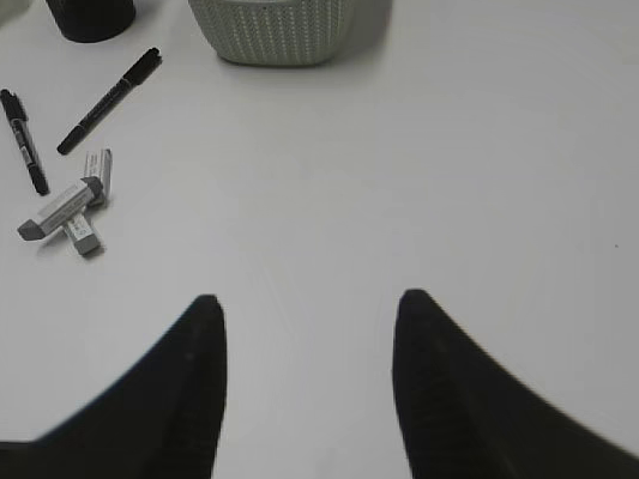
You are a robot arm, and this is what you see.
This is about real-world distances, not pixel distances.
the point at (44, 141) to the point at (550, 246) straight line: 41.1cm
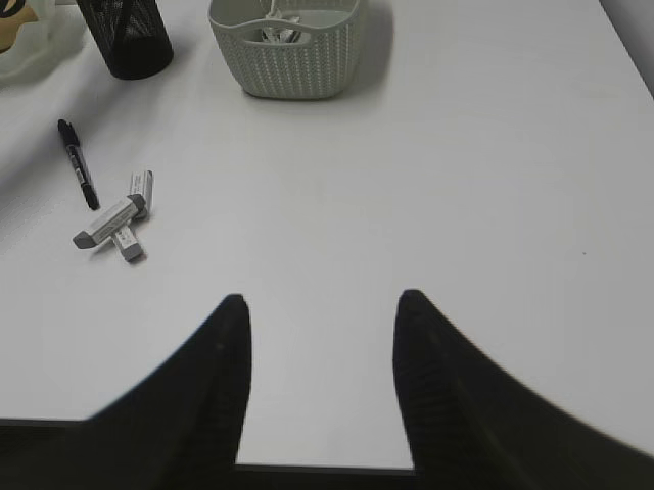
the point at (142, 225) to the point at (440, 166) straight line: 27.0cm
